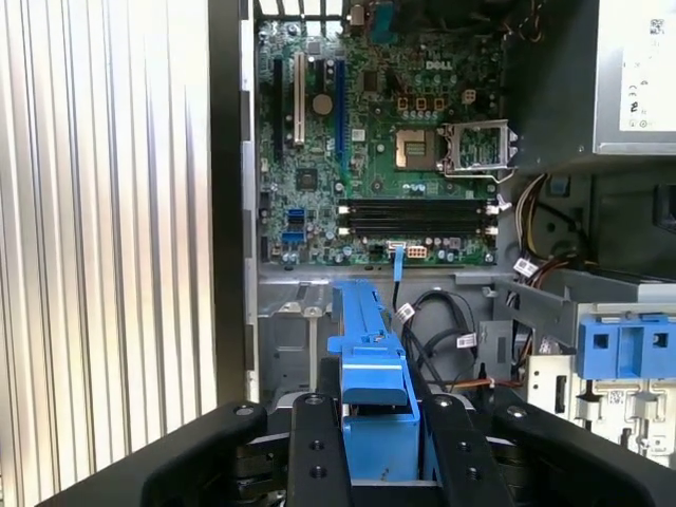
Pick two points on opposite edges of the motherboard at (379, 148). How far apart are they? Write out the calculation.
True size: about 23.0 cm
Edge pixels: (379, 23), (379, 263)
Size in the image = 263 - 23 = 240 px
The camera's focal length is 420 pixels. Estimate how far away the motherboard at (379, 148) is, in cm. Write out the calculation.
Distance = focal length * true size / size in the image = 420 * 23.0 / 240 = 40.2 cm
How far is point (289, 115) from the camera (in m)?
0.415
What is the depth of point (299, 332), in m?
0.453
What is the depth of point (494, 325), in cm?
40.1
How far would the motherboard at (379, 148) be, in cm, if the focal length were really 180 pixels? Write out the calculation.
Distance = focal length * true size / size in the image = 180 * 23.0 / 240 = 17.2 cm
